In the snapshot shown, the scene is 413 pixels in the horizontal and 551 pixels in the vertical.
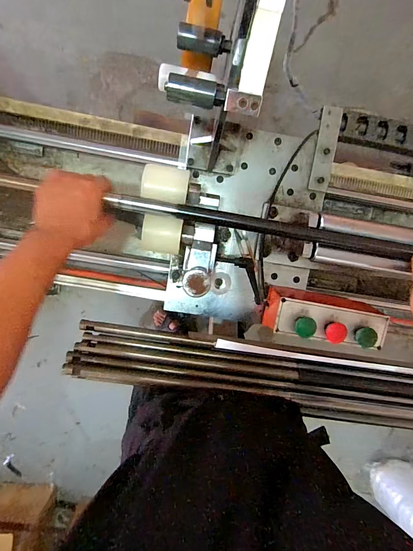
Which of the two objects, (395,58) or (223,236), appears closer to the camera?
(223,236)

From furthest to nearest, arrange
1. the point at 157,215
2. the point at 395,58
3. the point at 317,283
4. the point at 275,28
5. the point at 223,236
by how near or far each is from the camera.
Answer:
1. the point at 395,58
2. the point at 317,283
3. the point at 223,236
4. the point at 157,215
5. the point at 275,28

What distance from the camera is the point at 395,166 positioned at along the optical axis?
1014 mm

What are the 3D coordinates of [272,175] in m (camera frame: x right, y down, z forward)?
(0.140, -0.211, 0.653)

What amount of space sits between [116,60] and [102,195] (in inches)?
51.41

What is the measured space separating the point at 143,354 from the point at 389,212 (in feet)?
2.300

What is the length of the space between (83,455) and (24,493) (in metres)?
0.297

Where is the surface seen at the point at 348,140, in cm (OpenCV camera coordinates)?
(32.4, -30.8, 70.8)

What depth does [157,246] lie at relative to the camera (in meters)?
0.502

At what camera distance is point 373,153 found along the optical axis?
1183mm

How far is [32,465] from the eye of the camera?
1.493 metres

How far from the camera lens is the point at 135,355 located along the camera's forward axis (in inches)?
25.81

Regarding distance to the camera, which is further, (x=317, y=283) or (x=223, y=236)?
(x=317, y=283)

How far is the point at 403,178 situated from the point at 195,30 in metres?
0.630

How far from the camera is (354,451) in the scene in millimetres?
1691

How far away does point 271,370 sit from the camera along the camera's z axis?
67.3 cm

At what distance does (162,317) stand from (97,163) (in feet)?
2.861

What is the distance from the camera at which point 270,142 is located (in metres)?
0.646

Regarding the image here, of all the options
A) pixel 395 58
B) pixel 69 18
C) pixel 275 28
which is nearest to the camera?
pixel 275 28

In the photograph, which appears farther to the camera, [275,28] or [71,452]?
[71,452]

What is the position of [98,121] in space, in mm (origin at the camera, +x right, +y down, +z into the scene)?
(-244, -348, 699)

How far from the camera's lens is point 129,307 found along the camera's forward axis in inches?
58.93

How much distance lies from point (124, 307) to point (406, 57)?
182.3cm
